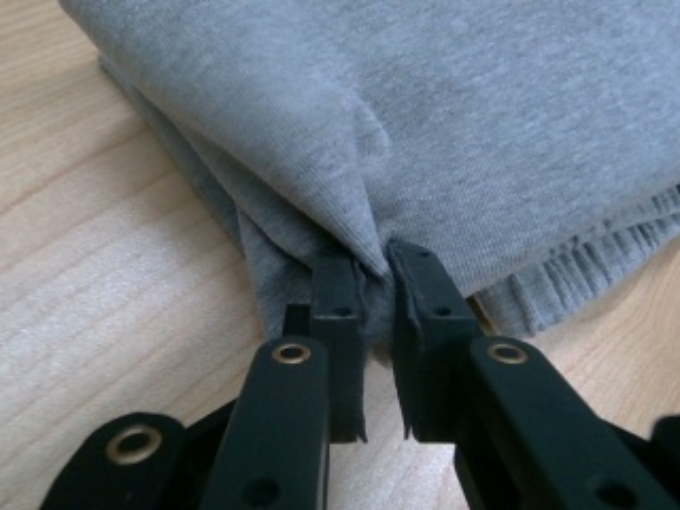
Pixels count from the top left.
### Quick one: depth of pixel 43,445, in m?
0.092 metres

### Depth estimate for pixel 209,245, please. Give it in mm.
121 millimetres

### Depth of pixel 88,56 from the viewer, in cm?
13.5 centimetres

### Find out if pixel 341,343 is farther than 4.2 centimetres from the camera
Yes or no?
Yes

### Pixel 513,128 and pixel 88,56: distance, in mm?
124 millimetres

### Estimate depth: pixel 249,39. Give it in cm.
9.0 centimetres

